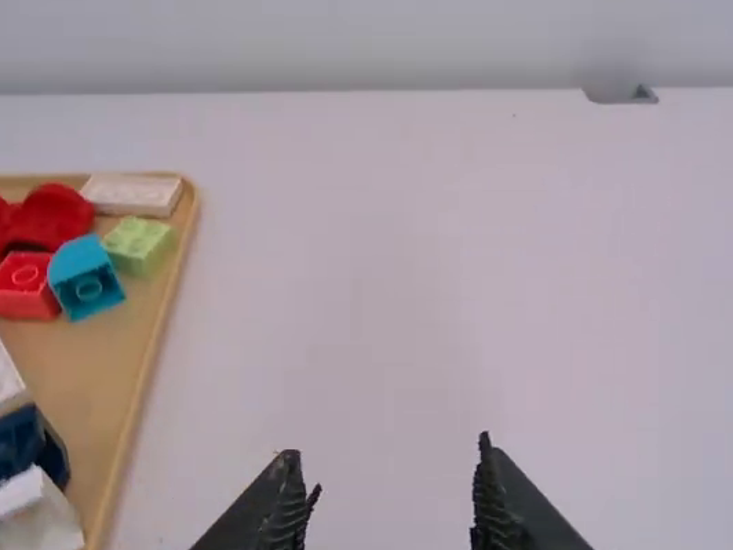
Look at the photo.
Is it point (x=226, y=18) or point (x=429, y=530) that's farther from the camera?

point (x=226, y=18)

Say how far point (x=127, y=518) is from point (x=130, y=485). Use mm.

15mm

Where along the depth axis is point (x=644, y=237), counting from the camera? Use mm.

355mm

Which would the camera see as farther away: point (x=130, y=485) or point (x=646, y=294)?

point (x=646, y=294)

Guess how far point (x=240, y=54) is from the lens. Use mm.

513mm

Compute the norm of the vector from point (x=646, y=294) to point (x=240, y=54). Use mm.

412mm

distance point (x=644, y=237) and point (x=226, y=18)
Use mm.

399mm

